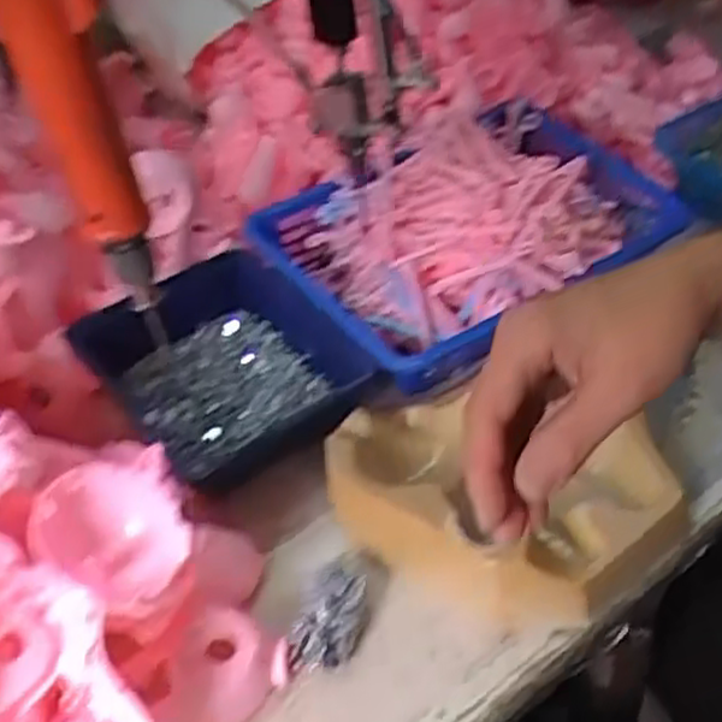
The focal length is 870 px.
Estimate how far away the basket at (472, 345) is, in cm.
65.9
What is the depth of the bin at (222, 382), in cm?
57.8
